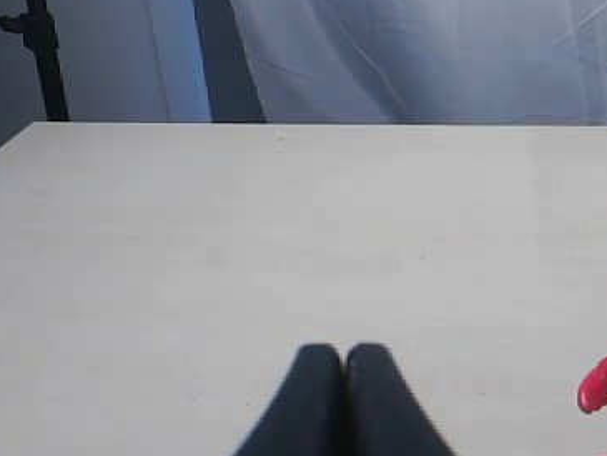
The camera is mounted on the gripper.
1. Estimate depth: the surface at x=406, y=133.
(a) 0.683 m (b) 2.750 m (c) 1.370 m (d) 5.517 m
(a) 0.683 m
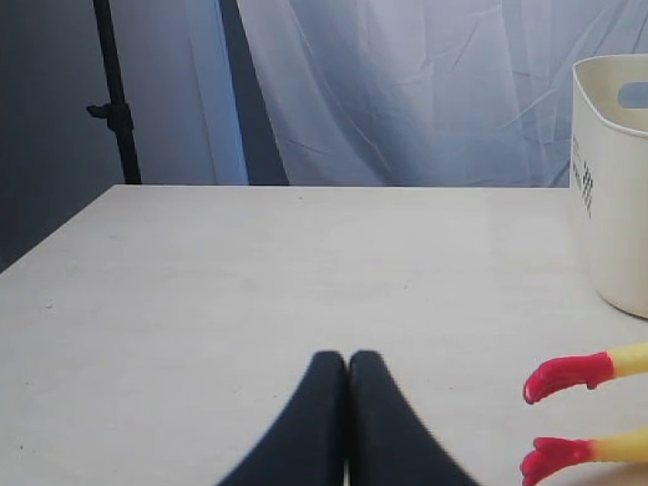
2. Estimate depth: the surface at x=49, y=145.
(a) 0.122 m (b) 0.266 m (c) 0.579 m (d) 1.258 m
(d) 1.258 m
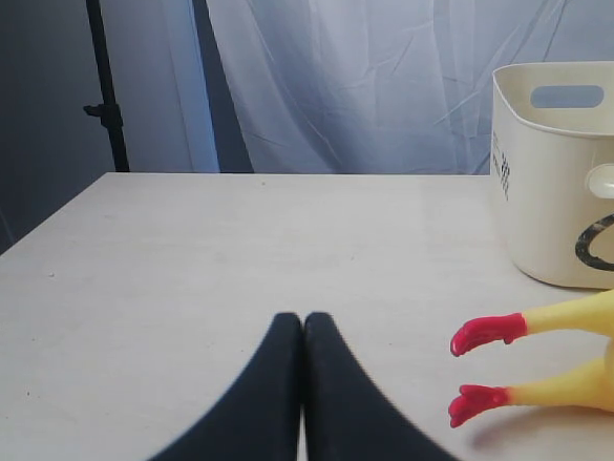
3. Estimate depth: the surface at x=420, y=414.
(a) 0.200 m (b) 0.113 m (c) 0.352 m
(c) 0.352 m
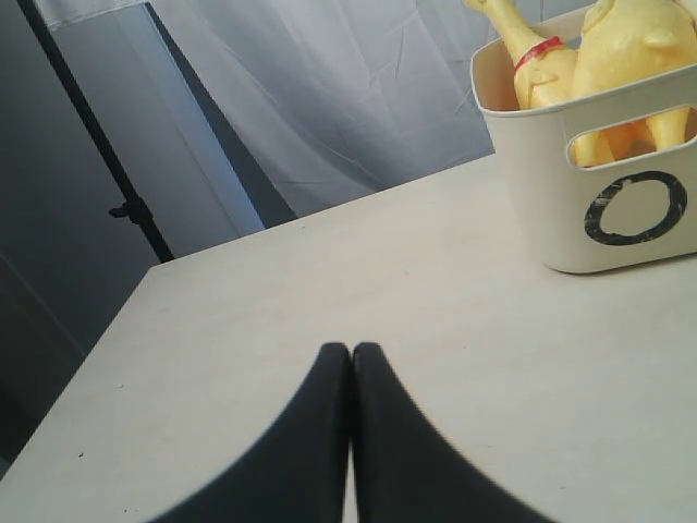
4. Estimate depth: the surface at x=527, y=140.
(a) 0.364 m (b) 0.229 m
(a) 0.364 m
